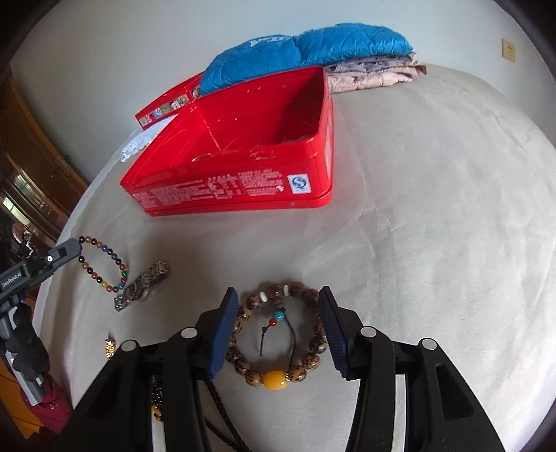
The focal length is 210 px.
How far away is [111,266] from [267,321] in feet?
0.814

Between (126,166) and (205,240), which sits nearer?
(205,240)

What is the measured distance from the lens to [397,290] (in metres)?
0.125

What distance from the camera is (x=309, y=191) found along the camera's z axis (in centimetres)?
16.8

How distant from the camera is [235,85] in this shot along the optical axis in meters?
0.289

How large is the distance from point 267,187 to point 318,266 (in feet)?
0.248

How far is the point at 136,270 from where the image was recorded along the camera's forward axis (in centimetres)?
21.2

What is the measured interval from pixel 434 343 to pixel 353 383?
65 millimetres

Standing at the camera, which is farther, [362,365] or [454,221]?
[454,221]

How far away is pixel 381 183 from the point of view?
17.6 cm

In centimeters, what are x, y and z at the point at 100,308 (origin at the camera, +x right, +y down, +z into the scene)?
(-23.4, 9.6, 19.9)

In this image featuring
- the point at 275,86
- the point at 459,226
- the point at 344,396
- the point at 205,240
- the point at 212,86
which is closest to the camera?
the point at 344,396

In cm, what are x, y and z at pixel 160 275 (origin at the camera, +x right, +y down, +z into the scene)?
(-11.3, 3.7, 18.2)

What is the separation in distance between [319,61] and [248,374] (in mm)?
463

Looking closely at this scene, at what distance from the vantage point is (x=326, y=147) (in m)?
0.153

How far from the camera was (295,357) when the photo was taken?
12.2 centimetres

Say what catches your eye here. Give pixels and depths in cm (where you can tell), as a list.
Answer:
- open red tin box (243, 188): 17.9 cm
- brown bead bracelet (275, 334)
- colorful bead bracelet (104, 266)
- metal watch band (142, 287)
- beige bed (434, 243): 13.1 cm

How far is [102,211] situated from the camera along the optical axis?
1.166 feet
